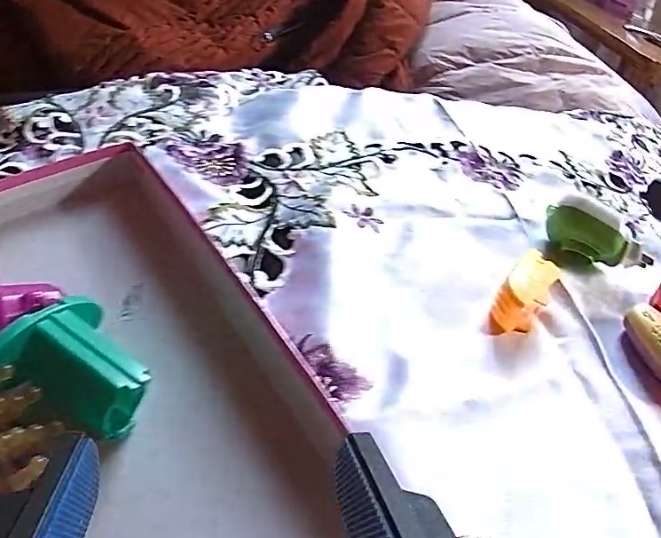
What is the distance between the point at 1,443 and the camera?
160mm

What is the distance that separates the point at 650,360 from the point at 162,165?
360 mm

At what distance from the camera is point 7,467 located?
16.0 cm

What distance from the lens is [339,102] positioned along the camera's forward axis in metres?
0.488

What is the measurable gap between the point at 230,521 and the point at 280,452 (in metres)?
0.039

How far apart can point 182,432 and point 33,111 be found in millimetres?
307

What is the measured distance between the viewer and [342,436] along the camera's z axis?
21.3 cm

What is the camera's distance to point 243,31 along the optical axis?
0.659 metres

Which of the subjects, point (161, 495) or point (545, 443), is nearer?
point (161, 495)

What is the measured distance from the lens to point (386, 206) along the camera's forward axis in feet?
1.251

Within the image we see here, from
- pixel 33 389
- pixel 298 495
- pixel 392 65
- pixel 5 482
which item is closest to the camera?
pixel 5 482

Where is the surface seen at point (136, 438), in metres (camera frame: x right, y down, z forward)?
(-0.084, 0.075, 0.221)

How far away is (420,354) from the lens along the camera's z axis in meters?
0.288

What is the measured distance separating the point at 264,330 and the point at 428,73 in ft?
1.914

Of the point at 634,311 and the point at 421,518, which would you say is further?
the point at 634,311

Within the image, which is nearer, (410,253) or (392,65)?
(410,253)

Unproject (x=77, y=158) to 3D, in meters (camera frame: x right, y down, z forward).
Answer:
(-0.161, -0.074, 0.323)

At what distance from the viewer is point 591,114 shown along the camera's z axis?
2.134 feet

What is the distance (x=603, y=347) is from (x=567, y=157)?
0.253 m

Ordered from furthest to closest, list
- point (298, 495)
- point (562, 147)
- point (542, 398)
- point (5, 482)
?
point (562, 147)
point (542, 398)
point (298, 495)
point (5, 482)

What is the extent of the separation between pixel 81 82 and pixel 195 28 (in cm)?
17.9

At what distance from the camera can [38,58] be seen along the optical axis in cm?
62.4

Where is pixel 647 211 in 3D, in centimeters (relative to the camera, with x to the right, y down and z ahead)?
(32.1, -5.9, 47.9)
